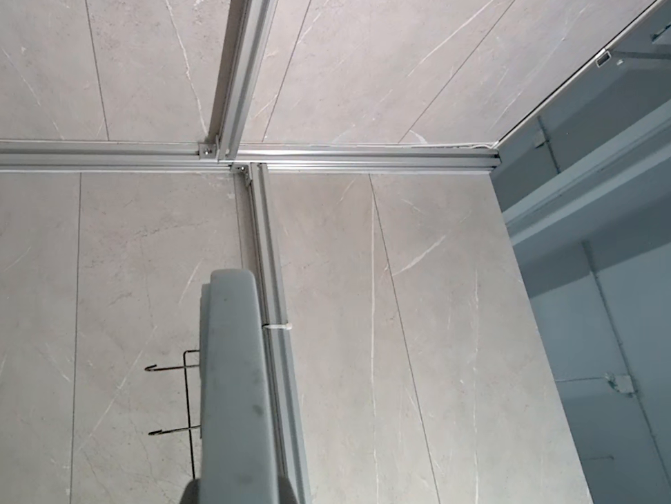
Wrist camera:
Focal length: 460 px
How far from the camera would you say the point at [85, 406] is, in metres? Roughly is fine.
0.58 m
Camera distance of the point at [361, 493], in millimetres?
675 mm
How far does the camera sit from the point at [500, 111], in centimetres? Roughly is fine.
85 cm
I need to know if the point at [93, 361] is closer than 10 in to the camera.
No
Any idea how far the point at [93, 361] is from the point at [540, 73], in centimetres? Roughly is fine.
77 cm
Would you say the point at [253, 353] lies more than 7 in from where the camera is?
No
